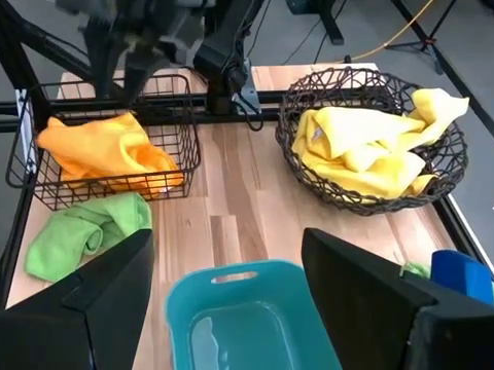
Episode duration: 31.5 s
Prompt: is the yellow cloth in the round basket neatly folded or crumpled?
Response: crumpled

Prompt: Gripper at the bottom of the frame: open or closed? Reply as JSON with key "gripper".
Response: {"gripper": "open"}

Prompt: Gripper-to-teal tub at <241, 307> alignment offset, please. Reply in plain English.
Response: Shift it 4.7 cm right and 28.7 cm down.

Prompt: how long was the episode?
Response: 31.5 s

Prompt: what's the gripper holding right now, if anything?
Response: nothing

